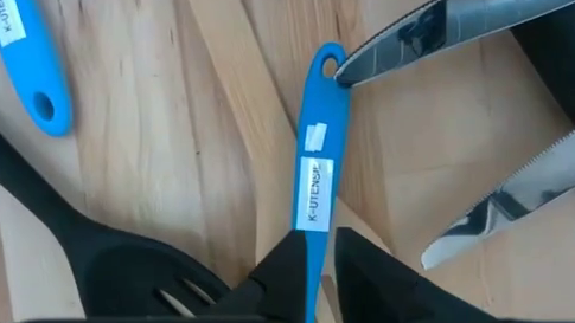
[request] How far ahead along the tool axis is the blue spoon at (313, 194) from the TCP? A rough figure will do. Don't use digits.
[reply] thirty-three millimetres
[request] What lateral correction lines the TCP up with the blue spoon at (313, 194)? A rough figure will do. Don't use digits.
[reply] one millimetre to the left
